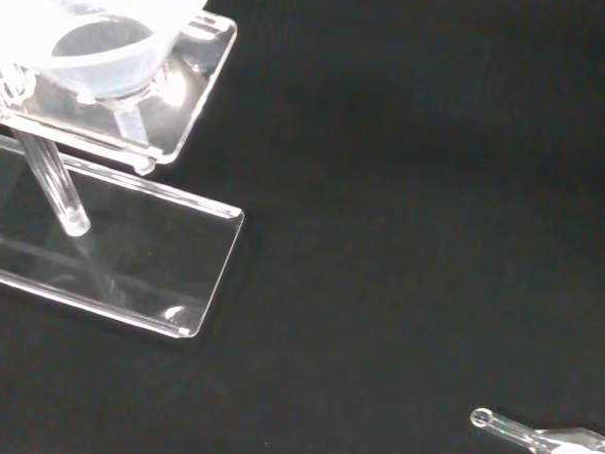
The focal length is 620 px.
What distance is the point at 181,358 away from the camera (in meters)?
0.381

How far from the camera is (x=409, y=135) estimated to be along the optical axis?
1.568 ft

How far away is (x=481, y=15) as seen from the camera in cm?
54.7

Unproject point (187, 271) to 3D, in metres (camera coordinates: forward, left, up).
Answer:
(0.407, 0.075, -0.029)

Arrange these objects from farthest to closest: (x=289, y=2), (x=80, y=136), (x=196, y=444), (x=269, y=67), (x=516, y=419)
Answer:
(x=289, y=2) → (x=269, y=67) → (x=516, y=419) → (x=196, y=444) → (x=80, y=136)

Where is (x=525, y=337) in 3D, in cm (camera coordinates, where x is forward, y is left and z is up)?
(40.9, -14.6, -7.2)

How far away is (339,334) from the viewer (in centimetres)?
39.7

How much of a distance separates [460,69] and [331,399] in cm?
29.4

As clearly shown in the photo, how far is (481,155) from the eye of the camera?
18.71 inches

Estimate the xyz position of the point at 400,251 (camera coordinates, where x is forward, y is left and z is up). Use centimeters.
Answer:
(43.0, -6.7, -1.7)

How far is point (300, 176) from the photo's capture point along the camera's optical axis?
45.1 cm

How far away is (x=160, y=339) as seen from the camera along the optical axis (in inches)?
15.17

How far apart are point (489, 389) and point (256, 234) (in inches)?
7.07

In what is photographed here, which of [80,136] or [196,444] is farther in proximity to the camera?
[196,444]

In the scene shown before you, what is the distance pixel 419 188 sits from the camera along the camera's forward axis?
0.456 metres

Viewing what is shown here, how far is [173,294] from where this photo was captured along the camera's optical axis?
39.8 centimetres

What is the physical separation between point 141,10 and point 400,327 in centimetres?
24.7

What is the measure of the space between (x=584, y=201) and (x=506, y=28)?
0.176 meters

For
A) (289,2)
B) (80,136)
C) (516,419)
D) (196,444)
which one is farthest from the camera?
(289,2)

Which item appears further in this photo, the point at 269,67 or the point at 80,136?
the point at 269,67

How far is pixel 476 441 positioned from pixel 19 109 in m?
0.304

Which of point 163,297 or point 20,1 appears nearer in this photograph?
point 20,1

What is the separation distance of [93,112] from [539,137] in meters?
0.365
